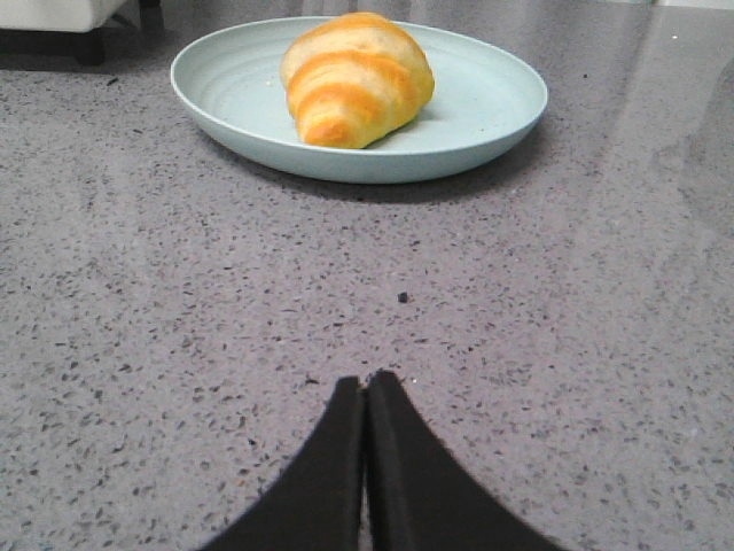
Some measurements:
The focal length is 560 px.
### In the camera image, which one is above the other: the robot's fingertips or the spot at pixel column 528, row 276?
the spot at pixel column 528, row 276

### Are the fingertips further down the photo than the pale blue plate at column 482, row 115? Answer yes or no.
yes

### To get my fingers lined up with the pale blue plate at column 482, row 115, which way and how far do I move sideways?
right 2.7 inches

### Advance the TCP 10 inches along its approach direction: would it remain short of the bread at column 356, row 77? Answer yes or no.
no

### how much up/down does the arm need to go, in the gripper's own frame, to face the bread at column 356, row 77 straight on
up 2.3 inches

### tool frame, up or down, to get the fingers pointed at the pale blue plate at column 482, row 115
up

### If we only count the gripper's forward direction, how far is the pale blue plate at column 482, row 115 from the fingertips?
9.4 inches

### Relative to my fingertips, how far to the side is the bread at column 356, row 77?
left 0.2 inches

